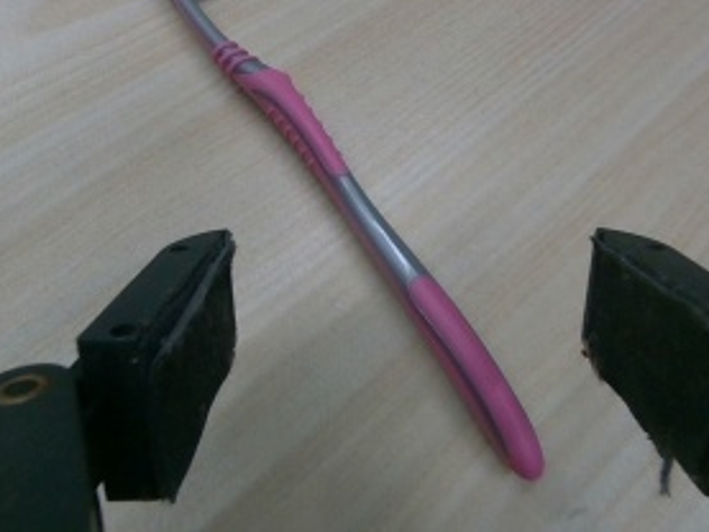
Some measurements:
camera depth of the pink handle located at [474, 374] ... 12 cm.
